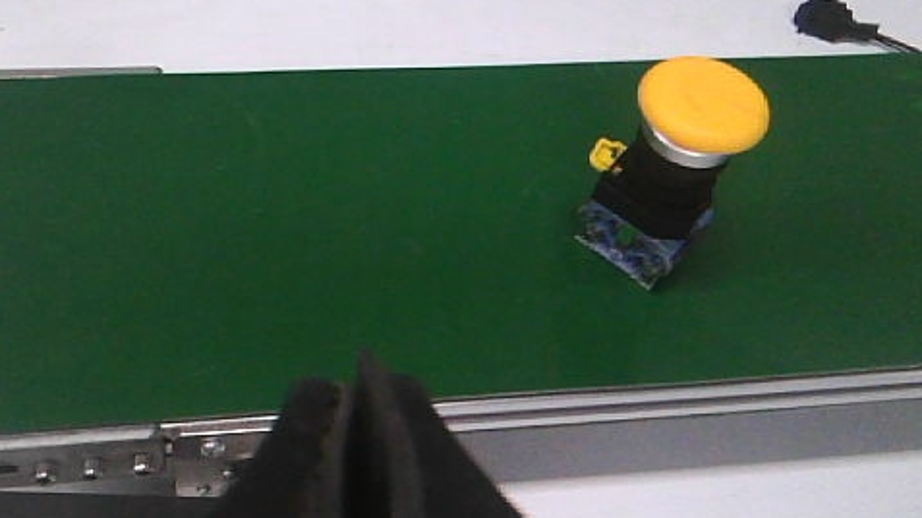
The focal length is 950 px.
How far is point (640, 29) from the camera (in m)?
0.52
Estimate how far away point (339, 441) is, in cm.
10.0
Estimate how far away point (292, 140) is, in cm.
36.0
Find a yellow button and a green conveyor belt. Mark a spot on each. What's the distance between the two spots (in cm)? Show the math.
Yellow button: pixel (694, 99), depth ≈ 29.1 cm
Green conveyor belt: pixel (163, 246), depth ≈ 32.6 cm
Offset in the image plane ≈ 17.6 cm
Depth offset = 32.6 - 29.1 = 3.5 cm
Straight-line distance = √(offset in the image plane² + depth offset²) = √(17.6² + 3.5²) = 17.9 cm
